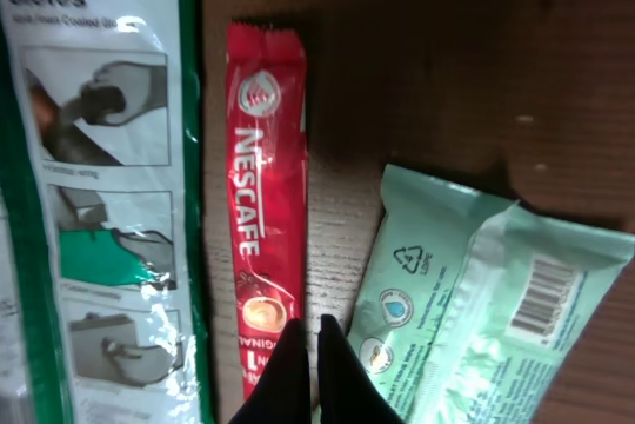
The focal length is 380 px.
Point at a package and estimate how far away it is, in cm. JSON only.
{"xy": [266, 140], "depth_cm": 13.1}
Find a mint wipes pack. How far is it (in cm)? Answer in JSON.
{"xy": [490, 276], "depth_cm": 12.3}
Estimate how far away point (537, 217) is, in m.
0.13
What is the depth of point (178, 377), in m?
0.16
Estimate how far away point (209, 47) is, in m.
0.14
